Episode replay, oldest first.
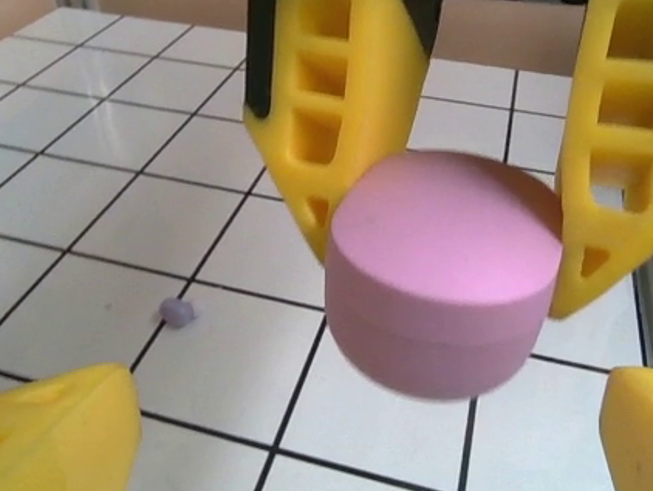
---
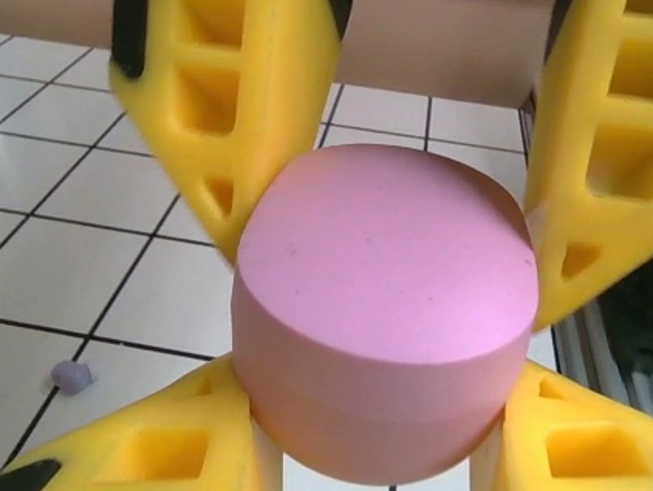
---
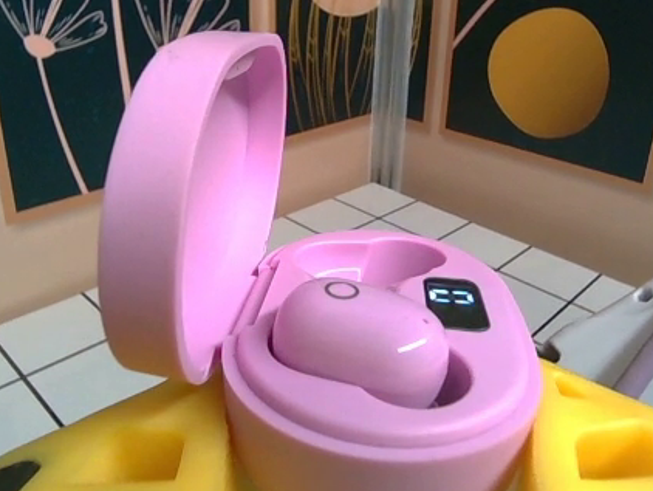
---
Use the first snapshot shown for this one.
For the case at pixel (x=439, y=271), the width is 37 mm.
